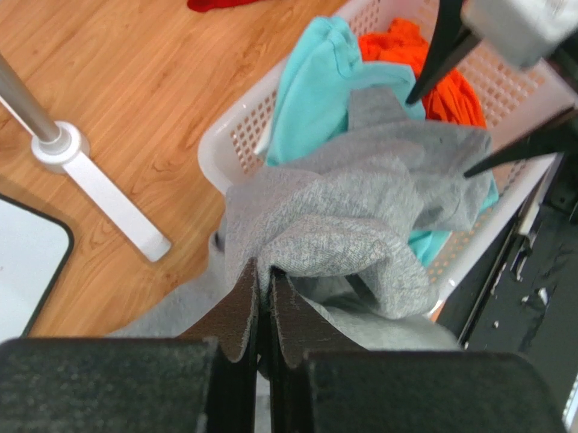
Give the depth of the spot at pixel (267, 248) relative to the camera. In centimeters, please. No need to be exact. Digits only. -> 13
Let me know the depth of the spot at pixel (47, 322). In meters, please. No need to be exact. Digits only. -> 0.41
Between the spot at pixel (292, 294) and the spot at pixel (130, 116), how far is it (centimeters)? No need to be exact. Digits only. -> 45
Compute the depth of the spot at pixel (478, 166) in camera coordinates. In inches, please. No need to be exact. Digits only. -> 12
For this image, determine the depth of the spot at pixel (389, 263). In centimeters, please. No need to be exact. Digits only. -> 16
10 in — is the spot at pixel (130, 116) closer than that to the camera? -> No
